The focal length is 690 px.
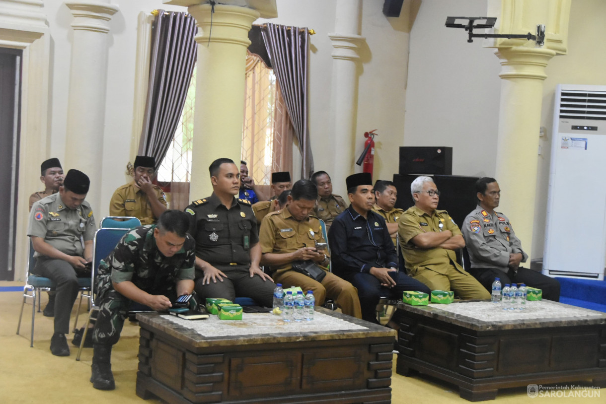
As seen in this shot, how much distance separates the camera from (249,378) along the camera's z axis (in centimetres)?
352

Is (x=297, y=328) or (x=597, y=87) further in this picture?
(x=597, y=87)

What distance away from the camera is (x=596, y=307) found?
6988 mm

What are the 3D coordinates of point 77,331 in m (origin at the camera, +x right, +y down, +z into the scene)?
(-1.69, 0.97, 5.16)

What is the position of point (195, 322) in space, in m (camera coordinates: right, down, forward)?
(-0.58, 0.65, 3.73)

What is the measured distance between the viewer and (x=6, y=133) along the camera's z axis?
761cm

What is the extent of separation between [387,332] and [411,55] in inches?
251

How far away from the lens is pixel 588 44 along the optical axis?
8031mm

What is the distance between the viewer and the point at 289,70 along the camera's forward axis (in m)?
8.53

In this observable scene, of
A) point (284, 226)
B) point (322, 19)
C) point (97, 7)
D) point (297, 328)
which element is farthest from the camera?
point (322, 19)

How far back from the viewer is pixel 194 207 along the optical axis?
482 cm

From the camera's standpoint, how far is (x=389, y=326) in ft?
17.9

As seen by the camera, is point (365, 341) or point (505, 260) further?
point (505, 260)

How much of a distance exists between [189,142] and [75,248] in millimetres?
3107

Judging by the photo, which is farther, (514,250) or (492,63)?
(492,63)

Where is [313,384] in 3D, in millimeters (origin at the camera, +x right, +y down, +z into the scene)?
(57, 977, 3684)

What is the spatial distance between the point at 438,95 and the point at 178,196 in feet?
12.0

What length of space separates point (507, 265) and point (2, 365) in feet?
13.1

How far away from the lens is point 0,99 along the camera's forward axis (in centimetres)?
757

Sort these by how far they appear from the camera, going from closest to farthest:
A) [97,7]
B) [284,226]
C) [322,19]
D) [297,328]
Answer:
[297,328], [284,226], [97,7], [322,19]

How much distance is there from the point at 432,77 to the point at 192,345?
666cm

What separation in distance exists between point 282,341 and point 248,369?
0.73ft

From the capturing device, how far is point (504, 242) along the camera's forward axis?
19.7ft
